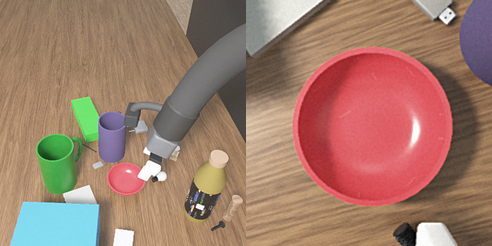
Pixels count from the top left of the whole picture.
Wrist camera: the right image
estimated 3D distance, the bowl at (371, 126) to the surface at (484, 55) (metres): 0.072
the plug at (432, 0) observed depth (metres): 0.185
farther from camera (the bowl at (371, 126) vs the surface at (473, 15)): bowl at (371, 126)
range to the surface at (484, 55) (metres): 0.160
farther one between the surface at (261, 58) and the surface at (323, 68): surface at (261, 58)
